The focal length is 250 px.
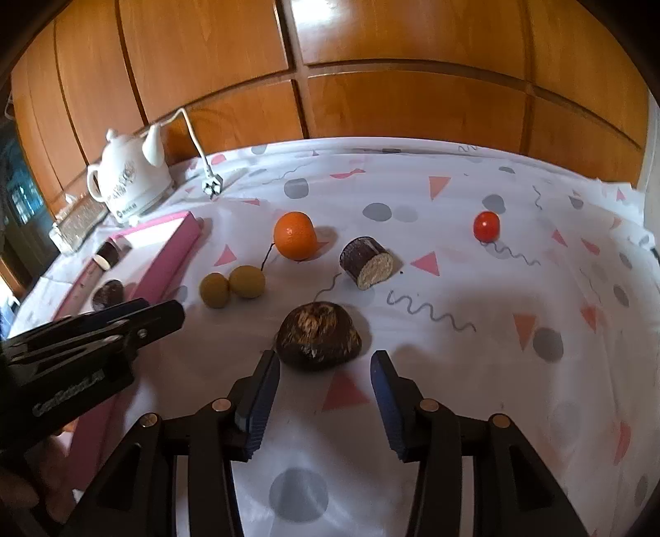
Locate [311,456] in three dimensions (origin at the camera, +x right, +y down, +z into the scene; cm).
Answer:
(-0.7, 8.8, 11.2)

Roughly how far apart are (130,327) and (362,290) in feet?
0.509

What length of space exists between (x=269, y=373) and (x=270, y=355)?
12 mm

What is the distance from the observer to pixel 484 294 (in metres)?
0.169

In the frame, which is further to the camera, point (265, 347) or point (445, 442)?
point (265, 347)

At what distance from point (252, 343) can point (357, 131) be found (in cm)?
37.5

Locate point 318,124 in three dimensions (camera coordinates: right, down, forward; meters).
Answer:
(-0.011, -0.282, 0.371)

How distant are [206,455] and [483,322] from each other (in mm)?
177

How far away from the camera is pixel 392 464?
104 millimetres

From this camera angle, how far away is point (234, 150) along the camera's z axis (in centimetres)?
39.6

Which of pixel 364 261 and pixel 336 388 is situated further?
pixel 364 261

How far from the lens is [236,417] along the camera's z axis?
72 millimetres

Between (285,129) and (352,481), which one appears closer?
(352,481)

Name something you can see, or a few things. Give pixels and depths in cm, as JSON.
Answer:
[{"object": "dark fruit", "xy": [318, 335], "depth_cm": 13.7}]

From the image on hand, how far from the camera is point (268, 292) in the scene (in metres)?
0.198

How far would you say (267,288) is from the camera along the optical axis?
0.201m

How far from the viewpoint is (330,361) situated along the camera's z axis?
13.7 cm

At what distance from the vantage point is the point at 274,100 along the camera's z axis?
34.6cm
